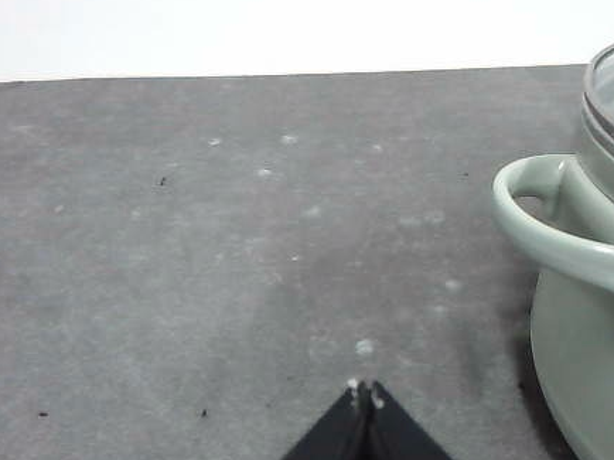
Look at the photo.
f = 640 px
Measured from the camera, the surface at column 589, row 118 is two hundred ten millimetres away.
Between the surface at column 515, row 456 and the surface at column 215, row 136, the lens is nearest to the surface at column 515, row 456.
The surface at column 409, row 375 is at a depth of three hundred four millimetres.
